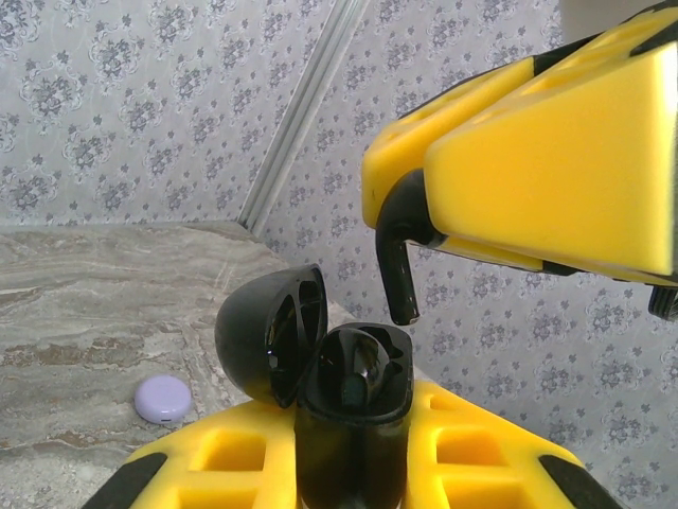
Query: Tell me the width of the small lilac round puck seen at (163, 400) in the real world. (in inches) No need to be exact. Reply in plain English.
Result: Measured across, the small lilac round puck seen at (163, 400) comes to 2 inches.
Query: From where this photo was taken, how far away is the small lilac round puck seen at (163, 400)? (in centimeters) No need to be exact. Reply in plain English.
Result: The z-distance from the camera to the small lilac round puck seen at (163, 400) is 38 centimeters.
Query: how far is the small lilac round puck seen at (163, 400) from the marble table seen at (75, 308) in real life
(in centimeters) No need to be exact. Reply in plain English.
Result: The estimated distance from the small lilac round puck seen at (163, 400) to the marble table seen at (75, 308) is 16 centimeters.
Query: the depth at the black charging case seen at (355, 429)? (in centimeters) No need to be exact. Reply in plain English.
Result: The estimated depth of the black charging case seen at (355, 429) from the camera is 6 centimeters.
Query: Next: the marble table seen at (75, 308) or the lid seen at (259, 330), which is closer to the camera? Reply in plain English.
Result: Between the marble table seen at (75, 308) and the lid seen at (259, 330), the lens is nearest to the lid.
